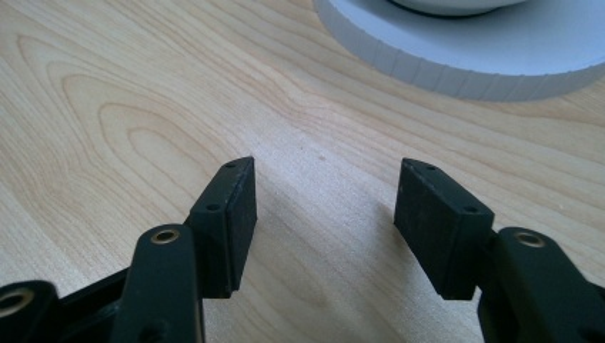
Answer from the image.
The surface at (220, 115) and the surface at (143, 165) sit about 0.037 m from each other.
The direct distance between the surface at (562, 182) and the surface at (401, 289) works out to 0.077 m.
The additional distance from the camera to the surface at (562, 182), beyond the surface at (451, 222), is 0.049 m.
